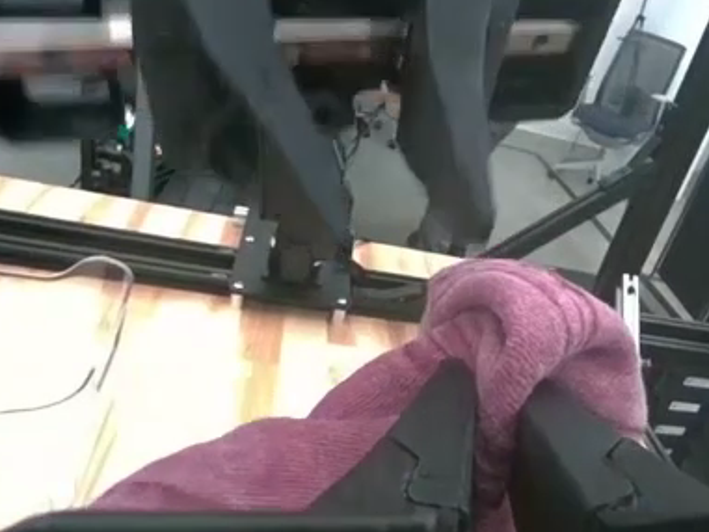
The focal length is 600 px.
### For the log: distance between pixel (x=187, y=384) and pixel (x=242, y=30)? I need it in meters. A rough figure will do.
Just about 0.43 meters.

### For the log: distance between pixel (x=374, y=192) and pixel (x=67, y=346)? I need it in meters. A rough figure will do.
Just about 2.72 meters.

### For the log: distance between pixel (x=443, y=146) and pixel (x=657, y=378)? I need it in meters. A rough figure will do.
Just about 0.71 meters.

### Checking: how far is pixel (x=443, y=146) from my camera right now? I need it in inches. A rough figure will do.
Pixel (x=443, y=146) sits about 6 inches away.

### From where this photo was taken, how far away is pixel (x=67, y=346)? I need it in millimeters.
That's 544 millimeters.

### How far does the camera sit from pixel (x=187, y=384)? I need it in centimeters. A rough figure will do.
The camera is 53 centimeters from pixel (x=187, y=384).

